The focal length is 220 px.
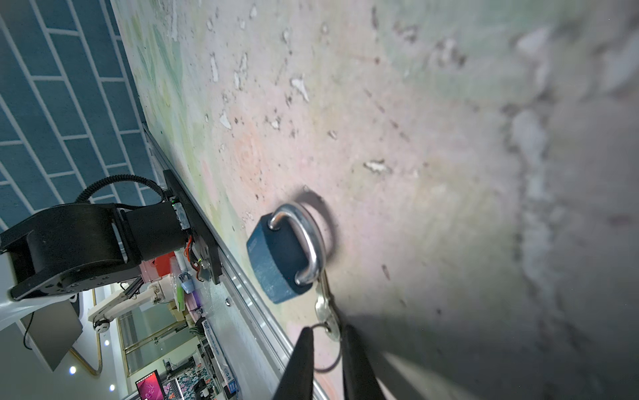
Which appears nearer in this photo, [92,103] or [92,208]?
[92,208]

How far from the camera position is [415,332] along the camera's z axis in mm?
67

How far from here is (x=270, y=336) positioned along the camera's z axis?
19.3cm

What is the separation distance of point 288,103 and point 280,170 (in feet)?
0.091

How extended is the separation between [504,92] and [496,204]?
0.061 ft

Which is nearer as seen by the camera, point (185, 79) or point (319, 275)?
point (319, 275)

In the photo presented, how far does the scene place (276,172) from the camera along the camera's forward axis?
10.4 centimetres

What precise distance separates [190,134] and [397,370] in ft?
0.732

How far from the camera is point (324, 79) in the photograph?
2.60 inches

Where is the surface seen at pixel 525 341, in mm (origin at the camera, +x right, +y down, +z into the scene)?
(41, 25, 46)

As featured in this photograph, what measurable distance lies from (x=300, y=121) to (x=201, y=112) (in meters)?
0.120

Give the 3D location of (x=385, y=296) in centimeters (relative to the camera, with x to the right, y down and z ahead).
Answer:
(2.0, 2.6, 7.3)

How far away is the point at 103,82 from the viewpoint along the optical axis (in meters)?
0.417

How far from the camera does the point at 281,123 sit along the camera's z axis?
0.293 feet

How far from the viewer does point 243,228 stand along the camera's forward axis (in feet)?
0.544

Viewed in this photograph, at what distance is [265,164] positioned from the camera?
110 mm

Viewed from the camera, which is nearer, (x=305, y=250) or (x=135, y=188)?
(x=305, y=250)

